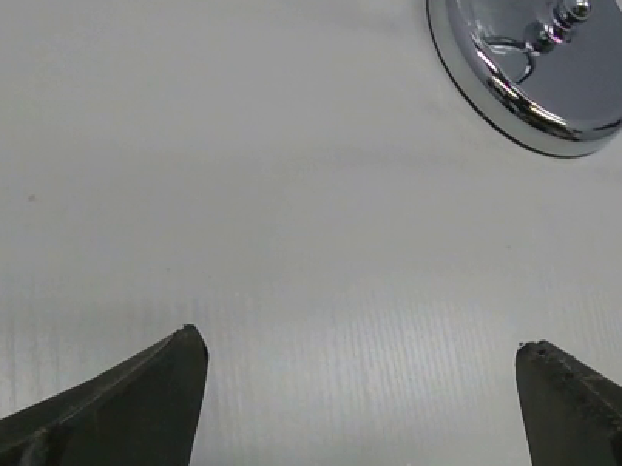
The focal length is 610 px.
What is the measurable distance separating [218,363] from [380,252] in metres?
0.09

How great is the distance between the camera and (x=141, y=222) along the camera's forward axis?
23.6 centimetres

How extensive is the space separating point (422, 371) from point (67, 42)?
0.638 feet

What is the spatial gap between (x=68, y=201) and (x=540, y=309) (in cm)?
21.8

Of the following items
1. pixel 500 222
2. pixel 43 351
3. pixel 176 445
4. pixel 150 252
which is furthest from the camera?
pixel 500 222

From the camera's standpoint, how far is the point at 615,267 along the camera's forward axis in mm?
324

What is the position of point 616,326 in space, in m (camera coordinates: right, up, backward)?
(0.166, -0.050, -0.309)

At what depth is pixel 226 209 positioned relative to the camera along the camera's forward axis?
25.1cm

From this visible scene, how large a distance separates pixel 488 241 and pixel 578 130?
0.297 ft

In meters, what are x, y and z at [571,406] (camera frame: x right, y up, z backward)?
(0.048, -0.032, -0.104)

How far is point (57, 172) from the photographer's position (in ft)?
0.76

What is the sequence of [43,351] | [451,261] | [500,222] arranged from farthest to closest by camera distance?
[500,222]
[451,261]
[43,351]

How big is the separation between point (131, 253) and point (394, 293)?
110mm

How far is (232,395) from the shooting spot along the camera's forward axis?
225mm

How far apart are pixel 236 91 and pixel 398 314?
0.392ft

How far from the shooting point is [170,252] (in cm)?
23.6

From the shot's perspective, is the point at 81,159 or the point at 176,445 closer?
the point at 176,445

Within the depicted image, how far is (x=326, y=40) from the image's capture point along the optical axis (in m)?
0.30

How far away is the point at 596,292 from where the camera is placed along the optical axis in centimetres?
31.1

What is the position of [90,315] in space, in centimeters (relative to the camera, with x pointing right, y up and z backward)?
(-7.6, -2.9, -21.8)

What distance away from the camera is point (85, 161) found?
237 mm

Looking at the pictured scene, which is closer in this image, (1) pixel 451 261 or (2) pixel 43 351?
(2) pixel 43 351
